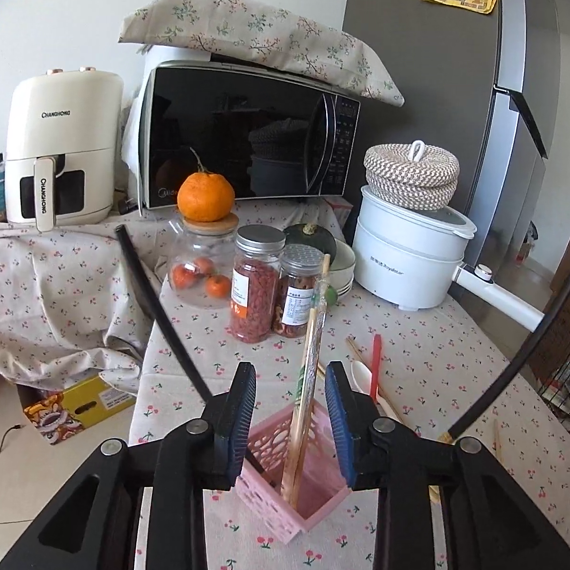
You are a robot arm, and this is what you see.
**Question:** If a crop mistakenly cut the part of the white electric pot at pixel column 409, row 254 out of the photo, which half was removed, left or right?
**Answer:** right

**Question:** To centre the white electric pot at pixel column 409, row 254 in the photo, should the white electric pot at pixel column 409, row 254 be slid right or left, as seen from the camera?
**Answer:** left

